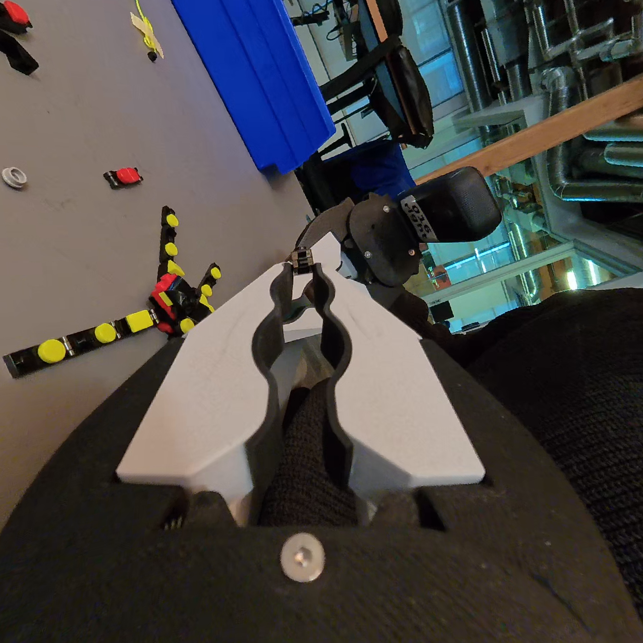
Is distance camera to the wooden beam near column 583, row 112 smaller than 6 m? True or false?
true
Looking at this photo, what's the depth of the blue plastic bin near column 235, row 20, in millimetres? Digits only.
384
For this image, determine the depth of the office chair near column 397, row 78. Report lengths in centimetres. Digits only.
149.1
